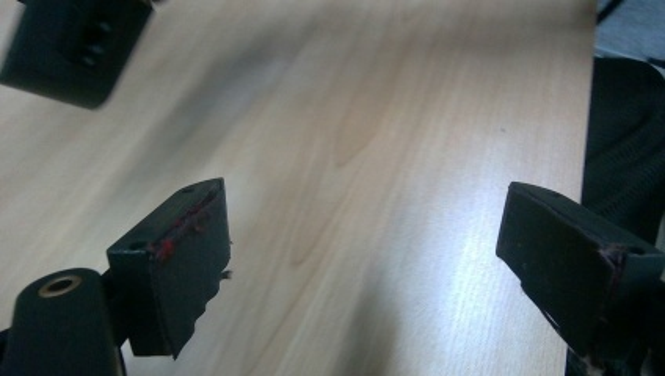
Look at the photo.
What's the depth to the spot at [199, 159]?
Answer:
18.9 centimeters
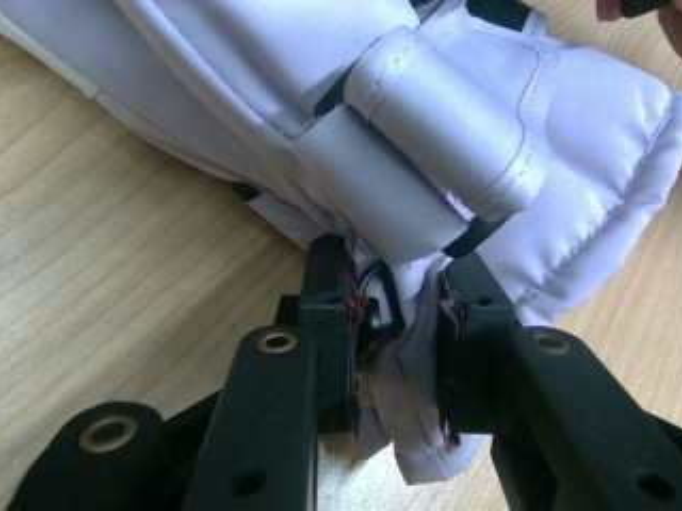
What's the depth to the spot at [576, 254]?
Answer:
9.0 centimeters
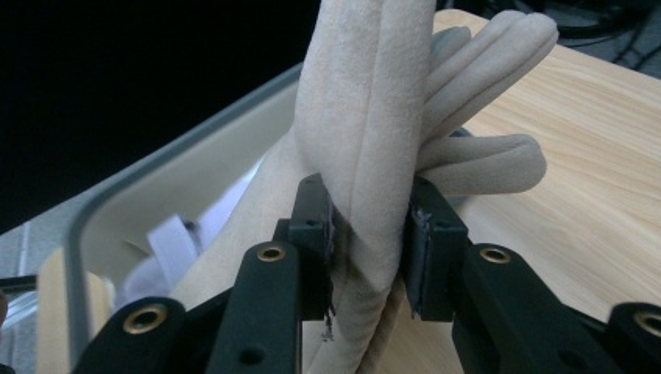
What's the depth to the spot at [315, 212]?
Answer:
7.8 centimeters
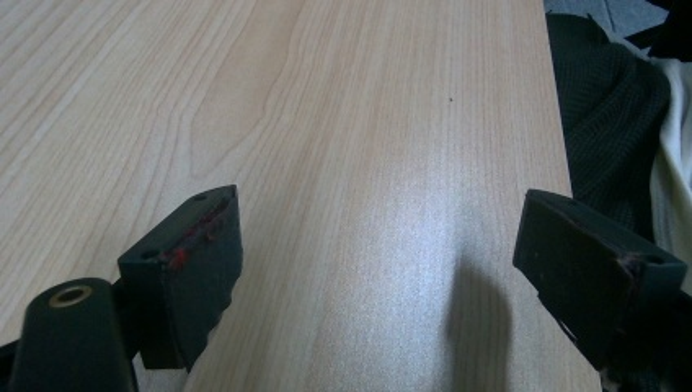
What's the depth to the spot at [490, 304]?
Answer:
10.4 centimeters
